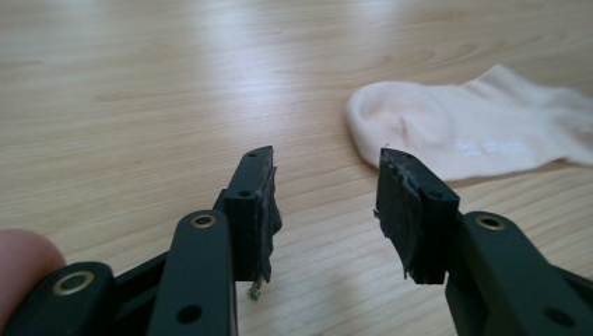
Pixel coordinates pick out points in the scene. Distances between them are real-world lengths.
[request] How far do you reckon point (336,86) is from point (581,142)?
[reply] 163 millimeters
[request] Pick the farther one: point (512,72) or point (565,122).
[reply] point (512,72)
[request] Point (386,263) and point (66,206): distance?
[reply] 145 millimeters
[request] Point (386,263) vs point (336,86), which is nearer the lens?
[reply] point (386,263)
[request] how far away is point (66,206) from the camera in this shot
[reply] 136 millimeters
[request] What distance is point (581,142) from the camera at?
[reply] 195 millimeters
